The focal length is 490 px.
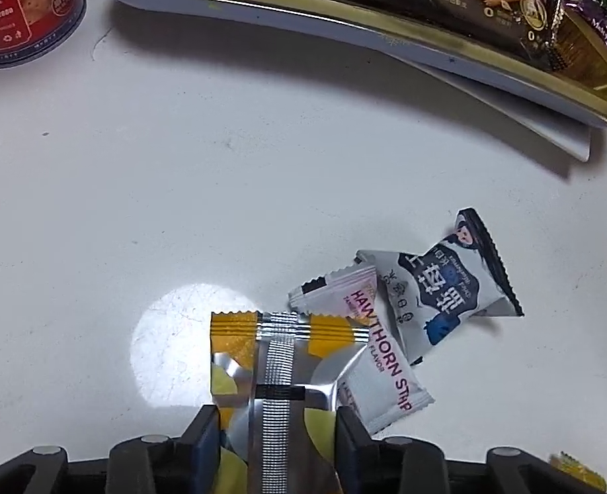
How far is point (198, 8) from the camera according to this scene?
0.203m

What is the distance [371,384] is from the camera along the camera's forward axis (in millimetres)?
178

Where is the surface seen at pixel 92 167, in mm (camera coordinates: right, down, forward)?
(-94, -38, 205)

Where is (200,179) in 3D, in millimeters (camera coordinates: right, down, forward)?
(-45, -30, 211)

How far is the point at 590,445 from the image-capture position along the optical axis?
0.198m

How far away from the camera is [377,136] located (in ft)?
0.772

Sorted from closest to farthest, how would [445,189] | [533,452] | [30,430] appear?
[30,430]
[533,452]
[445,189]

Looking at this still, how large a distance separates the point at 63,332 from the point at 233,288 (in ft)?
0.236

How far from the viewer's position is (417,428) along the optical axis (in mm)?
188

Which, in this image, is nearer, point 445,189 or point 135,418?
point 135,418

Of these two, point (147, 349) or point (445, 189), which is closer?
point (147, 349)

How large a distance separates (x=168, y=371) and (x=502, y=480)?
0.443ft

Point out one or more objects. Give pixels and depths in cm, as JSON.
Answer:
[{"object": "gold snack tray", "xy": [475, 56], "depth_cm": 20.2}, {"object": "white Hawthorn Strip packet", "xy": [378, 373], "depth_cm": 17.9}]

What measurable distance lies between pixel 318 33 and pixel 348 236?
0.095m

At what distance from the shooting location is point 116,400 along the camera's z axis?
0.173 meters

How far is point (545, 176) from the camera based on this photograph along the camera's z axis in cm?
24.8

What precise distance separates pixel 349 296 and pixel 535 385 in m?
0.102

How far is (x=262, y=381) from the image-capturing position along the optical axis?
0.469 feet
